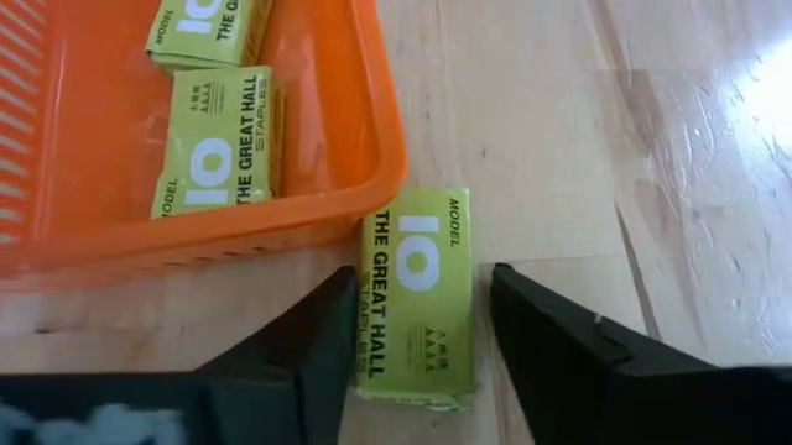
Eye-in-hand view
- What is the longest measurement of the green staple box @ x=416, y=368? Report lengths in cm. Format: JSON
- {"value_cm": 5.3}
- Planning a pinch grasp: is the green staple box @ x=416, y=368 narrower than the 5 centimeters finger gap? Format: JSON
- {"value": true}
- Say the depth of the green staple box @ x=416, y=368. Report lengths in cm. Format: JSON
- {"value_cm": 9.3}
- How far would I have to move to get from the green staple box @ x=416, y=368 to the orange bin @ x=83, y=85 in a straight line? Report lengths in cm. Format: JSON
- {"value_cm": 13.9}
